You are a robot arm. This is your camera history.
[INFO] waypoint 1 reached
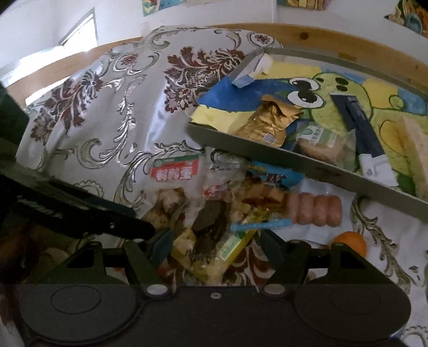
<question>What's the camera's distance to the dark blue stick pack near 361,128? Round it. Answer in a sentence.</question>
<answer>From the viewpoint of this photo, the dark blue stick pack near 361,128 is 0.19 metres away.</answer>
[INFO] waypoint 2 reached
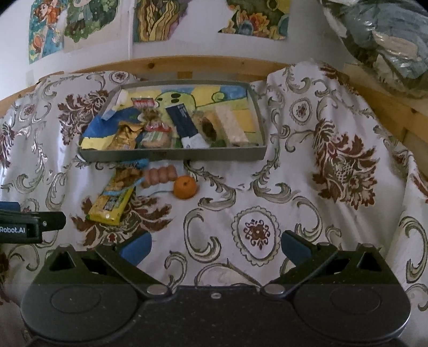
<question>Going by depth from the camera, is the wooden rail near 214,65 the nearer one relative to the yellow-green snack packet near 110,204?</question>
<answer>No.</answer>
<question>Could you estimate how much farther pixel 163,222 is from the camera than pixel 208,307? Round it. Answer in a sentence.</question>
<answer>Compared with pixel 208,307, pixel 163,222 is farther from the lens by 0.21 metres.</answer>
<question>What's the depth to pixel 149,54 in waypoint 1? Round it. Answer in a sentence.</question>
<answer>In camera coordinates, pixel 149,54 in waypoint 1 has a depth of 0.31 metres.</answer>
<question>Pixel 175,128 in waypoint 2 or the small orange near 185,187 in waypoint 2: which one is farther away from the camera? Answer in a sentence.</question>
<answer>Depth comparison of pixel 175,128 in waypoint 2 and the small orange near 185,187 in waypoint 2: the farther is pixel 175,128 in waypoint 2.</answer>
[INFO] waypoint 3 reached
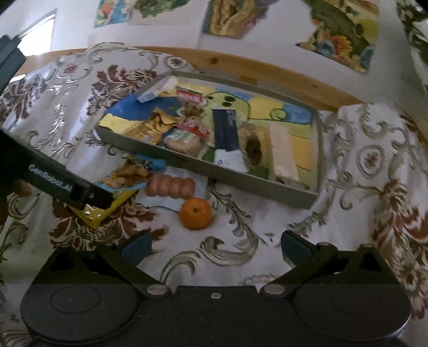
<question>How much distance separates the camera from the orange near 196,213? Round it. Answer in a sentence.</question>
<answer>The camera is separated from the orange near 196,213 by 0.22 metres.</answer>
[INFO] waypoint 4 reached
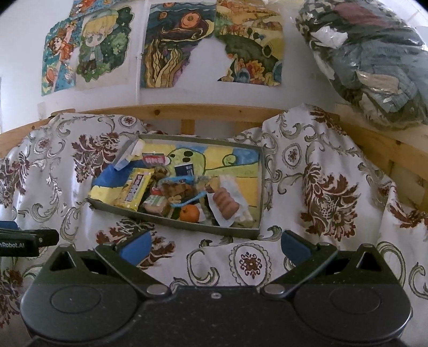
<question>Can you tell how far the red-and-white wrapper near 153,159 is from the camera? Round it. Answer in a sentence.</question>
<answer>The distance between the lens and the red-and-white wrapper near 153,159 is 0.47 metres.</answer>
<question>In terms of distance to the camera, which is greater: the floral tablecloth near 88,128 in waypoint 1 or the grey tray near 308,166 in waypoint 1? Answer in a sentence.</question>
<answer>Measured from the camera, the farther of the floral tablecloth near 88,128 in waypoint 1 and the grey tray near 308,166 in waypoint 1 is the floral tablecloth.</answer>
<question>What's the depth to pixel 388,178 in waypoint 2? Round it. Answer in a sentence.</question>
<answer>Along the camera's viewing axis, pixel 388,178 in waypoint 2 is 0.20 metres out.</answer>
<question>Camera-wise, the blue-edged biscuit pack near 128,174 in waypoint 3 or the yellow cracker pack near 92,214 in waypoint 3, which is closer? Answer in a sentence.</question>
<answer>Between the blue-edged biscuit pack near 128,174 in waypoint 3 and the yellow cracker pack near 92,214 in waypoint 3, the lens is nearest to the yellow cracker pack.</answer>
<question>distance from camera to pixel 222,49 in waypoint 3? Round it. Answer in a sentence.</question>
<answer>The estimated depth of pixel 222,49 in waypoint 3 from the camera is 0.51 metres.</answer>
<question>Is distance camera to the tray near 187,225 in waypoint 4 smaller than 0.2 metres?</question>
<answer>No.</answer>
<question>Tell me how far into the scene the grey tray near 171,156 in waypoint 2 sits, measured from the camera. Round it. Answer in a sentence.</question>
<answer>The camera is separated from the grey tray near 171,156 in waypoint 2 by 0.34 metres.</answer>
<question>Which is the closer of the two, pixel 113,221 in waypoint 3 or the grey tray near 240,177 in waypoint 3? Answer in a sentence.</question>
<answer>The nearer to the camera, of pixel 113,221 in waypoint 3 and the grey tray near 240,177 in waypoint 3, is pixel 113,221 in waypoint 3.</answer>
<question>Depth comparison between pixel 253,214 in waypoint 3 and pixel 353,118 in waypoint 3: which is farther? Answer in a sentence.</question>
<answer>Comparing pixel 353,118 in waypoint 3 and pixel 253,214 in waypoint 3, the more distant object is pixel 353,118 in waypoint 3.</answer>
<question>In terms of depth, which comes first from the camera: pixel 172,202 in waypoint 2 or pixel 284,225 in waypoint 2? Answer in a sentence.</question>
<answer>Between pixel 172,202 in waypoint 2 and pixel 284,225 in waypoint 2, the one more in the foreground is pixel 284,225 in waypoint 2.</answer>
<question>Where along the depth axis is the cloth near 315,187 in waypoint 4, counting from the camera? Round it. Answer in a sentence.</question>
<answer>The depth of the cloth near 315,187 in waypoint 4 is 0.34 metres.</answer>
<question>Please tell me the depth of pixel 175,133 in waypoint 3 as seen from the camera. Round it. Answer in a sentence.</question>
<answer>Looking through the camera, pixel 175,133 in waypoint 3 is about 0.28 metres away.</answer>
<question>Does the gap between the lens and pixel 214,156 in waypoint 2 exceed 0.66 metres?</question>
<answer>No.</answer>
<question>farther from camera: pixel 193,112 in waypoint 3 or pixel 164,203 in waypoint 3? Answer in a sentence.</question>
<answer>As for pixel 193,112 in waypoint 3 and pixel 164,203 in waypoint 3, the farther away is pixel 193,112 in waypoint 3.</answer>
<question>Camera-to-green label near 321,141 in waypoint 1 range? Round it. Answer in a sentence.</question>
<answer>The range from the camera to the green label near 321,141 in waypoint 1 is 0.17 metres.</answer>
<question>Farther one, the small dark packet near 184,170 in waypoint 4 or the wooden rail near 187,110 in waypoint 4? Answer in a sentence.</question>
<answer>In terms of distance to the camera, between the small dark packet near 184,170 in waypoint 4 and the wooden rail near 187,110 in waypoint 4 the larger belongs to the wooden rail.</answer>
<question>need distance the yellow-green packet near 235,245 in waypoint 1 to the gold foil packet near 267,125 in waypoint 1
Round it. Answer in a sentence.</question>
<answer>The distance of the yellow-green packet near 235,245 in waypoint 1 from the gold foil packet near 267,125 in waypoint 1 is about 0.14 metres.</answer>
